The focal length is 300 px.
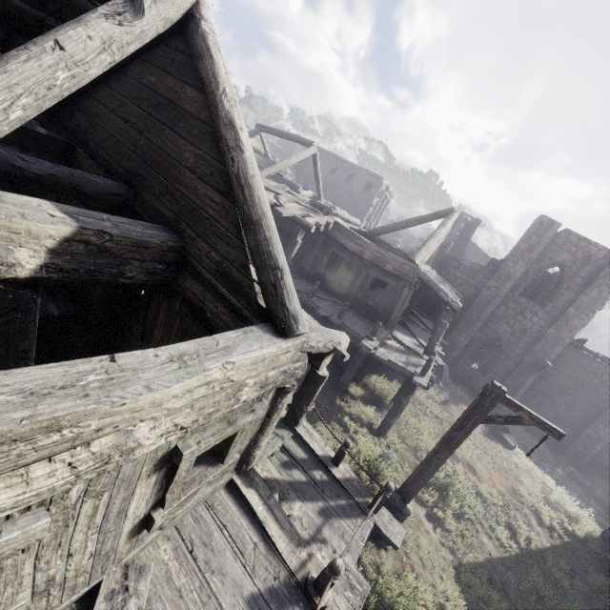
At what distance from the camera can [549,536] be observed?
444 inches

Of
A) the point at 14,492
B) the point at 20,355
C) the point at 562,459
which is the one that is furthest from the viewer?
the point at 562,459

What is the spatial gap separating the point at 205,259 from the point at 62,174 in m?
2.48

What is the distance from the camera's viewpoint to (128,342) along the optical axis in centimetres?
636

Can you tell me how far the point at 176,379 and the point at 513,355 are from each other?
24.5m

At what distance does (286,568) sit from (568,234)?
24.1 metres

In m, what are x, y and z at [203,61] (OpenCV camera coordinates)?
(-1.43, -3.42, 4.29)

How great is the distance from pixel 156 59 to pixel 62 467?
20.0ft

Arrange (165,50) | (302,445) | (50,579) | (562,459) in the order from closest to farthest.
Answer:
(50,579) < (165,50) < (302,445) < (562,459)

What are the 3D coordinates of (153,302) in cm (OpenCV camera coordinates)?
(-280, -4, 566)

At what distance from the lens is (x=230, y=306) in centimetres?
448

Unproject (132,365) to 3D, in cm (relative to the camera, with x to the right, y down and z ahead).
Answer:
(-131, 46, 232)

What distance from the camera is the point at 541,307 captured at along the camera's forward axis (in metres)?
20.5

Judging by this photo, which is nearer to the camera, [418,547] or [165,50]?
[165,50]

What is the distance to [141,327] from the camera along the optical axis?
5.91m

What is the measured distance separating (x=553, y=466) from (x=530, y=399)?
441 cm

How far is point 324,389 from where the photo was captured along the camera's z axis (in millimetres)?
11938

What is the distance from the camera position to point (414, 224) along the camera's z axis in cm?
1598

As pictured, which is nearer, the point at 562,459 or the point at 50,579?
the point at 50,579

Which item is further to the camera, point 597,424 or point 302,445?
point 597,424

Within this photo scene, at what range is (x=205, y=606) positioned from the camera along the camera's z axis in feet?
12.2

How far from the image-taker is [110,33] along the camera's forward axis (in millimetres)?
3439

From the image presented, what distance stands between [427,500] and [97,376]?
445 inches
